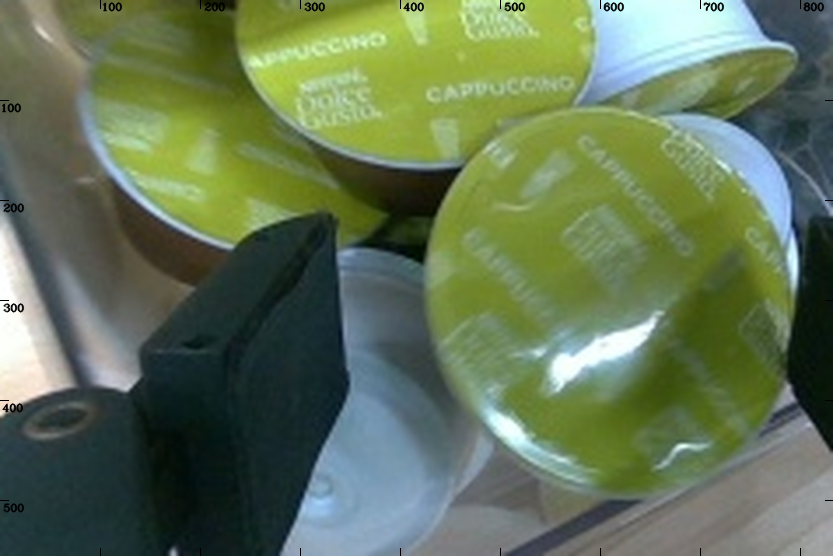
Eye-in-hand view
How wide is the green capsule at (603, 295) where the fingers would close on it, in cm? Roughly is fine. 5
